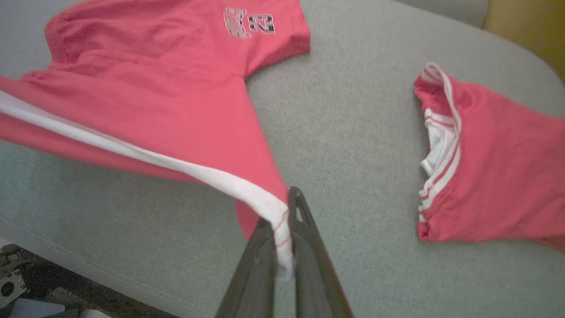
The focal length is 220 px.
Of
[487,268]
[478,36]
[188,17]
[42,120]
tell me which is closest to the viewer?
[42,120]

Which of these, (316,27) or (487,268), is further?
(316,27)

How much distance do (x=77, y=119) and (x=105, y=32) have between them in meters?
0.131

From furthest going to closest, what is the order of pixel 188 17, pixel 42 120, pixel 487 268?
pixel 188 17
pixel 487 268
pixel 42 120

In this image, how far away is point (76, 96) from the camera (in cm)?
19.6

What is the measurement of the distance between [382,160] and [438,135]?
0.186ft

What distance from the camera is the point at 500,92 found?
272 millimetres

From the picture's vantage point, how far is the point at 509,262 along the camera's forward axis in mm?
205

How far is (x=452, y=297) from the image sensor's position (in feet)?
0.639

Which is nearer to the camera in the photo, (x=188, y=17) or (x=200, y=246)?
(x=200, y=246)

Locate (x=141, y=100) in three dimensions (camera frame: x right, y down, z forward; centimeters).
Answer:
(-13.5, -7.3, 20.6)

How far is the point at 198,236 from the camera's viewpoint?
0.676 ft

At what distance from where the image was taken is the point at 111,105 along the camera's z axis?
197 mm

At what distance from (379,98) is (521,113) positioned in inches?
6.04

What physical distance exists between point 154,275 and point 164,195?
0.076 metres

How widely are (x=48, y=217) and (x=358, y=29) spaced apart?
0.424 m

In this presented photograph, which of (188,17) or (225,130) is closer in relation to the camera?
(225,130)

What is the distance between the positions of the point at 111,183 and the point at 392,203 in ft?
0.926

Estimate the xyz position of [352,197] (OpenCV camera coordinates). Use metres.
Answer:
(0.068, 0.020, 0.215)

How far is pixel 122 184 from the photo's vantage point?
21.5cm

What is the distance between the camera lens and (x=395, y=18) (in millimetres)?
306

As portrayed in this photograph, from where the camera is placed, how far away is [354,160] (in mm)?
225

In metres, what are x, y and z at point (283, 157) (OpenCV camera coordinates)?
(0.001, -0.019, 0.222)
